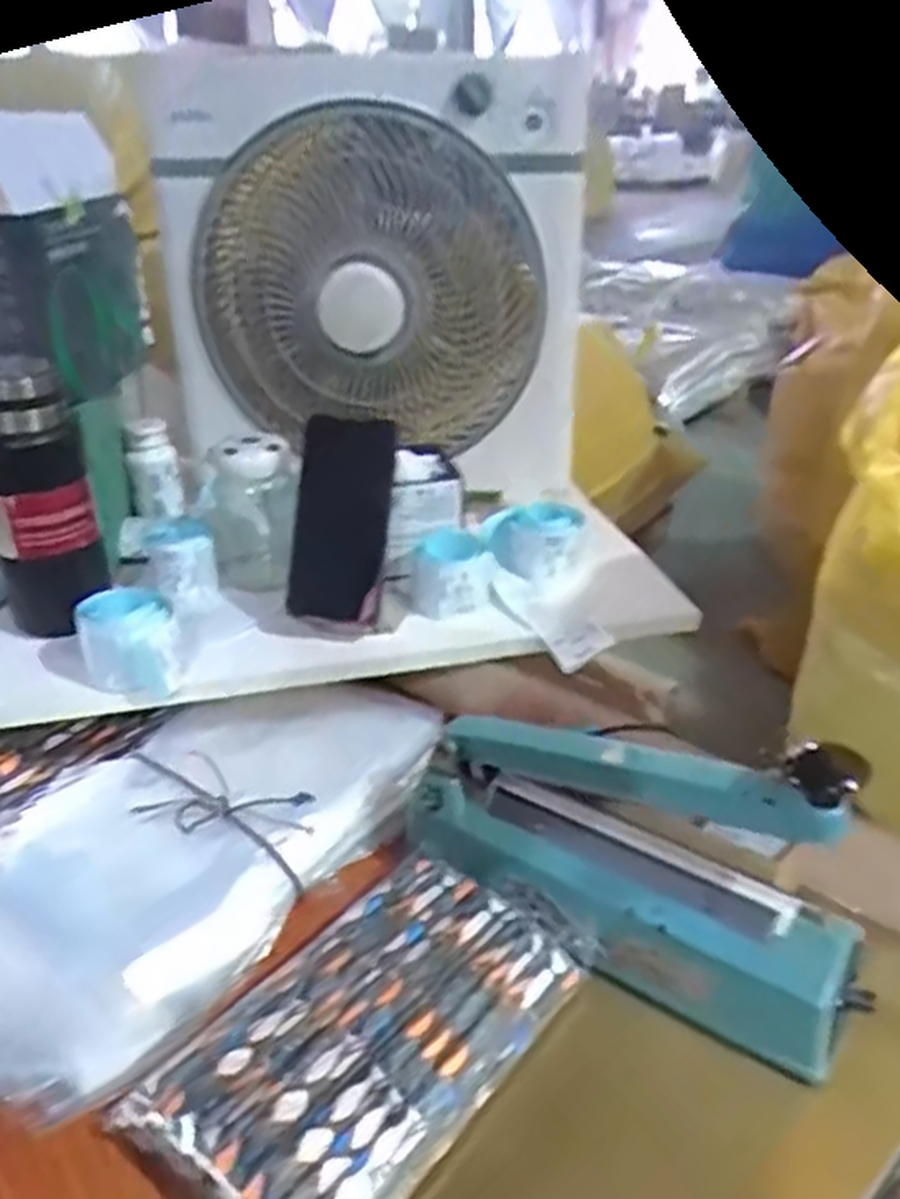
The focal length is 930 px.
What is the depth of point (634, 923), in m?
0.548
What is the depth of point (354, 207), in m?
0.829
